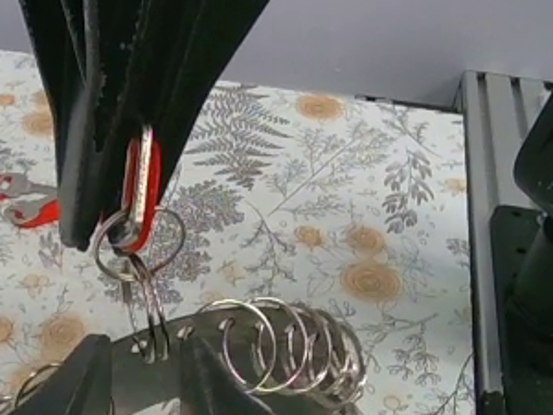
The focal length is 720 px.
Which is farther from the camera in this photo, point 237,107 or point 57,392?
point 237,107

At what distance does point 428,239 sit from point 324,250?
0.253ft

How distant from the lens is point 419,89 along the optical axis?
74.0 centimetres

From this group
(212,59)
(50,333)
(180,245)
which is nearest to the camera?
(212,59)

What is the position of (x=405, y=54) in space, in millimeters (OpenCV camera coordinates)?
(119, -145, 720)

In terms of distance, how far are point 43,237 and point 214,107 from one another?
217mm

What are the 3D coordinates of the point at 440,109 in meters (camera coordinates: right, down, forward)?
(0.151, -0.092, 0.717)

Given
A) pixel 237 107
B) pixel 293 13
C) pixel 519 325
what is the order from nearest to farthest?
pixel 519 325, pixel 237 107, pixel 293 13

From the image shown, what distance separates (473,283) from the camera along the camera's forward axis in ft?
1.628

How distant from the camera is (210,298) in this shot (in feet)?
1.489

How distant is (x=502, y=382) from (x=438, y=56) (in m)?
0.381

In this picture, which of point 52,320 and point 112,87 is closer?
point 112,87

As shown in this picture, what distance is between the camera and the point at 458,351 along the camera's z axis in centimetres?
44.4

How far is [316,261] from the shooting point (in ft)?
1.615

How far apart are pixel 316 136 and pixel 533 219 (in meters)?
0.178

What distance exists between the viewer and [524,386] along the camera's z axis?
0.417 meters

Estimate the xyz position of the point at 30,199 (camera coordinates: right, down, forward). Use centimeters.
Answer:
(-18.2, -0.7, 51.1)

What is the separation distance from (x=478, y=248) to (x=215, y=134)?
224mm

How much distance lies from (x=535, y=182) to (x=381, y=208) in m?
0.155

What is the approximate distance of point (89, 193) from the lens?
0.135m

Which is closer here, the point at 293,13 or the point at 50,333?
the point at 50,333

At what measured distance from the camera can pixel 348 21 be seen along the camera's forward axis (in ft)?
2.309

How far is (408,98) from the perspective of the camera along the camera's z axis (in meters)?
0.746
